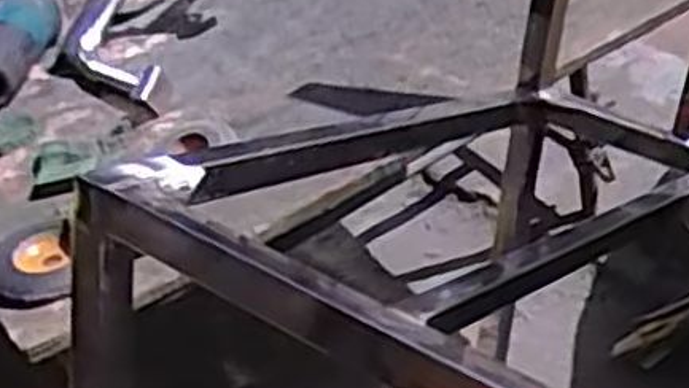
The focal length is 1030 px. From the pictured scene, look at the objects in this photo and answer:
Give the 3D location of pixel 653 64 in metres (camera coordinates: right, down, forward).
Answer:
(0.504, -0.214, 1.643)

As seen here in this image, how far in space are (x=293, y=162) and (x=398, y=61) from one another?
37.6cm

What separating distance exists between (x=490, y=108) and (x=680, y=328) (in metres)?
0.479

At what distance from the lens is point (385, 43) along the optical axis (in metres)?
1.076

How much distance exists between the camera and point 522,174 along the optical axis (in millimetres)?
970

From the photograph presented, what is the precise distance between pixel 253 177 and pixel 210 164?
32mm

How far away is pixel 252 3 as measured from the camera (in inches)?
48.26

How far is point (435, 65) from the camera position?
1.012 metres

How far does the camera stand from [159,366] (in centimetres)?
135.3

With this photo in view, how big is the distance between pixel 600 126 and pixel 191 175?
41.8 cm

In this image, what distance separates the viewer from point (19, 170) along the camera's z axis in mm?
1025

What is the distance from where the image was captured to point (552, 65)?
0.931m

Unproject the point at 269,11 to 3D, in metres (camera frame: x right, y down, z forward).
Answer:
(-0.081, -0.204, 1.195)

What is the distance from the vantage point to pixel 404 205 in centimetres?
150.7

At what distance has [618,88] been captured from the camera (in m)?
1.634

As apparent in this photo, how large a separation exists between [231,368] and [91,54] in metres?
0.438

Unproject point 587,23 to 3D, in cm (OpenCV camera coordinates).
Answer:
(24.8, -17.6, 103.6)
